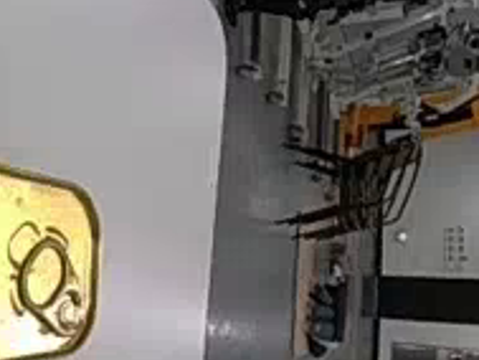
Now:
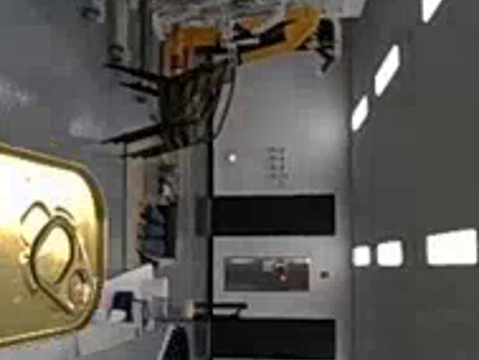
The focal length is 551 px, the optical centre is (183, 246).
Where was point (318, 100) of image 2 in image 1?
out of view
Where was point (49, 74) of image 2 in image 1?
[232, 157]
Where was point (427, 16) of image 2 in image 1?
out of view
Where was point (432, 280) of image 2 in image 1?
out of view
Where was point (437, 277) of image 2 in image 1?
out of view
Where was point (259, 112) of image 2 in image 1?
[437, 190]
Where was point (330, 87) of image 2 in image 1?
out of view
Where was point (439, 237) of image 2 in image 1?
out of view
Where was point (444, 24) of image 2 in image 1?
out of view
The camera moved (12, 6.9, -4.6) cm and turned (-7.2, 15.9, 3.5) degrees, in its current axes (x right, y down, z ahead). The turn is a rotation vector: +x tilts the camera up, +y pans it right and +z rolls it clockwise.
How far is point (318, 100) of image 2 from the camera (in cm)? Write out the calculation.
Same point in image 1: out of view, so can't triangulate
Depth by eye ~ 788.5 cm
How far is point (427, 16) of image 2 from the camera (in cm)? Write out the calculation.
Same point in image 1: out of view, so can't triangulate
Depth by eye ~ 510.6 cm
